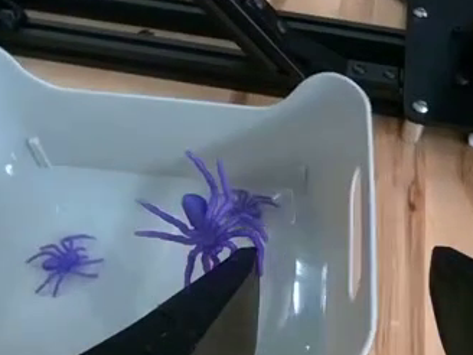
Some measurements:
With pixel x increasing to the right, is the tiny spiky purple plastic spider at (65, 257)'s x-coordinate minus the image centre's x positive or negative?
Negative.

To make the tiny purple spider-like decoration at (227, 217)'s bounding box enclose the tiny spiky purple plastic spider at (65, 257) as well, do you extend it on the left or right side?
Left.

